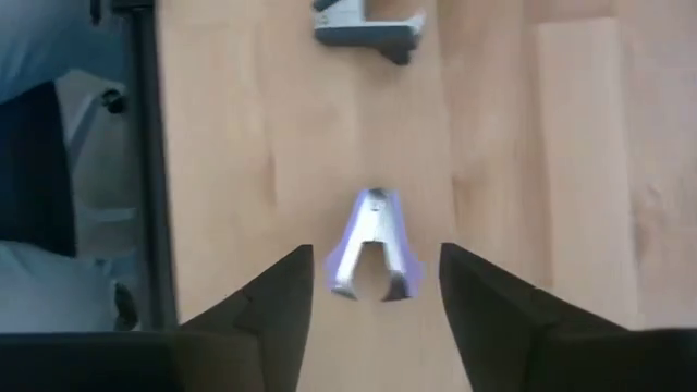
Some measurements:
Operator: How far does the hand need to go straight ahead to be even with the purple staple remover (meters)? A rough figure will do.
Robot: approximately 0.06 metres
